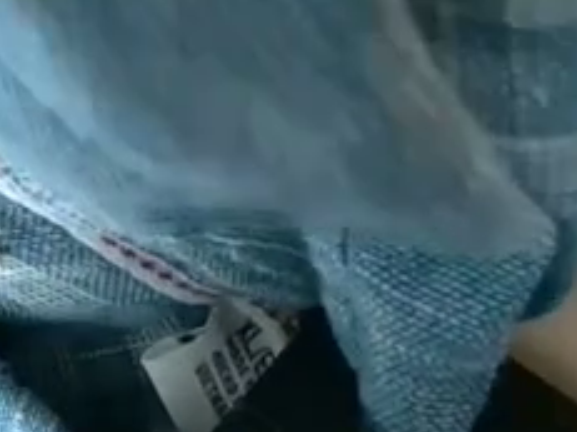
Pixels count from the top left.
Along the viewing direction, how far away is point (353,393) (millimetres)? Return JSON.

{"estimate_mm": 78}

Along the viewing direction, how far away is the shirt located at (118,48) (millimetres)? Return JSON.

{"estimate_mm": 79}

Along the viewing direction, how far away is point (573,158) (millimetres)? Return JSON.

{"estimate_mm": 77}

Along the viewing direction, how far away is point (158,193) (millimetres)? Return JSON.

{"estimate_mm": 85}

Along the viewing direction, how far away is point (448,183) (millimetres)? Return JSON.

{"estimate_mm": 76}

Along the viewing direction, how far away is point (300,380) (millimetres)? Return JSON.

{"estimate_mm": 81}

